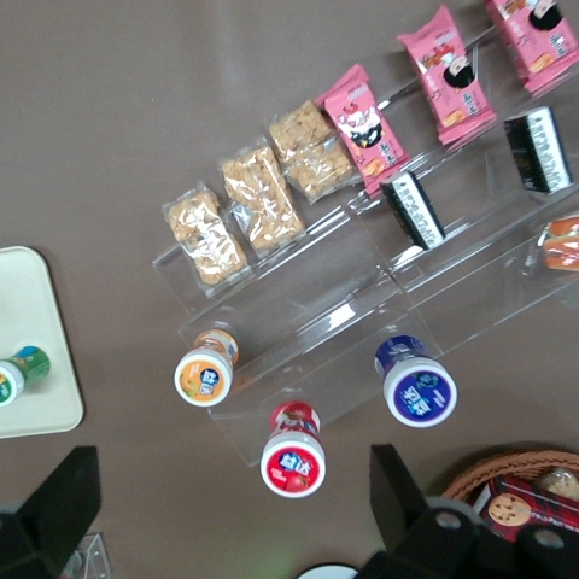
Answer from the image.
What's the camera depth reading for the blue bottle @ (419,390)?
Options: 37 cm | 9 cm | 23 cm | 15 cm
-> 37 cm
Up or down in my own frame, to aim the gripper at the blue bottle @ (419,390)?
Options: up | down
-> down
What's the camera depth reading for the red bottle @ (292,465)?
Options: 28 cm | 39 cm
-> 39 cm
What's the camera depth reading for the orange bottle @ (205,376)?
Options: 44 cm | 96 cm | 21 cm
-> 44 cm
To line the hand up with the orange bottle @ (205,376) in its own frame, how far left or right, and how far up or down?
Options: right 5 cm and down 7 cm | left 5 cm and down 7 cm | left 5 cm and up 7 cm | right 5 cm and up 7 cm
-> left 5 cm and down 7 cm
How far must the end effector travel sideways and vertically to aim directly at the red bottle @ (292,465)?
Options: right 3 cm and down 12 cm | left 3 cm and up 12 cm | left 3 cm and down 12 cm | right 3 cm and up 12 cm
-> right 3 cm and down 12 cm
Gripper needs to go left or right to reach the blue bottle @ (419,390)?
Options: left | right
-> right
